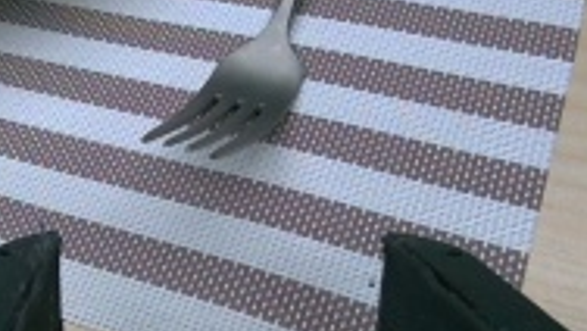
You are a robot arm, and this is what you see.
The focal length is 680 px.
[request] I'm trying to figure out if the fork or point (x=14, y=301) is closer to the camera. Which?
[reply] Point (x=14, y=301)
[request] Determine the distance from point (x=547, y=279) to point (x=254, y=270).
[reply] 62 mm
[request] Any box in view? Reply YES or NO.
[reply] NO
